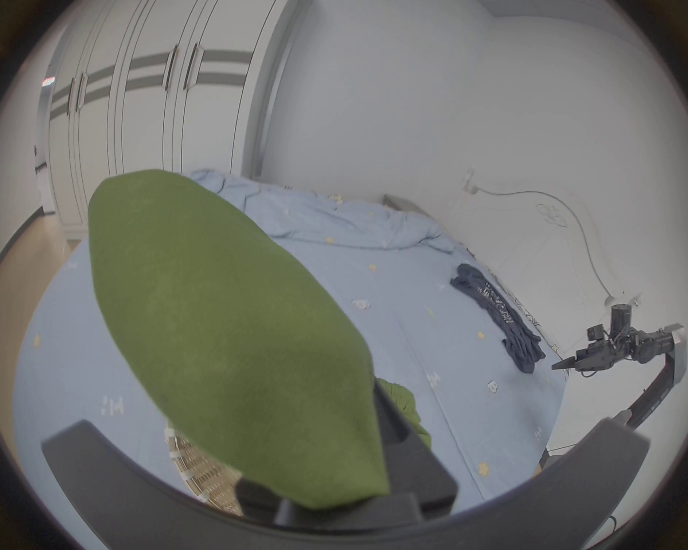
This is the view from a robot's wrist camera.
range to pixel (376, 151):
145.0 cm.
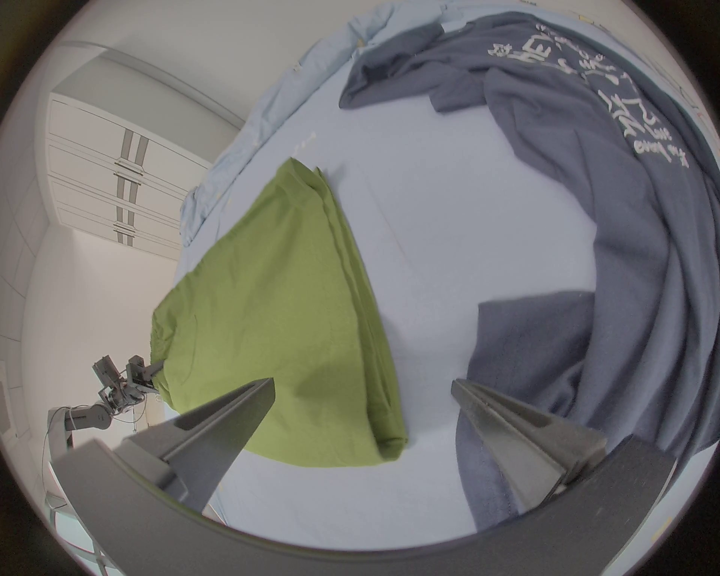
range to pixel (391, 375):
10.3 cm.
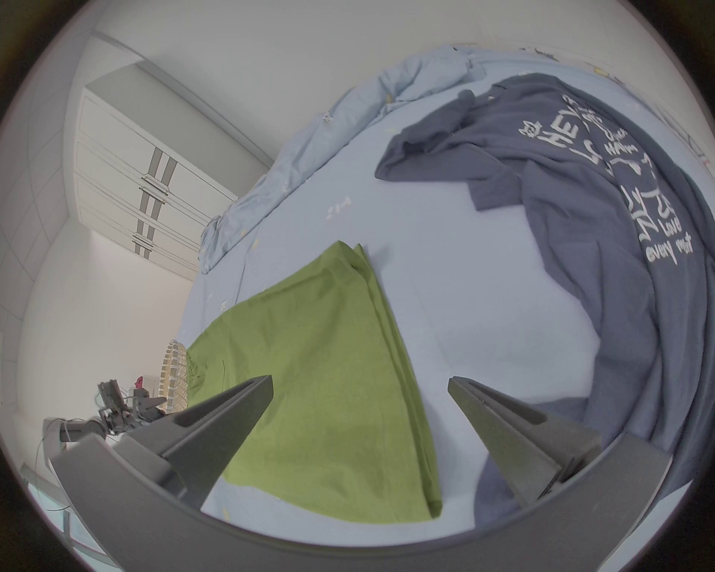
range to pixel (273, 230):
44.7 cm.
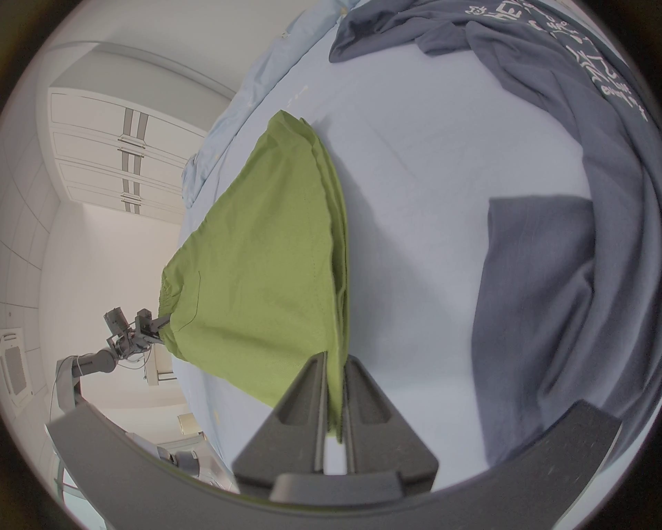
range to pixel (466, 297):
7.0 cm.
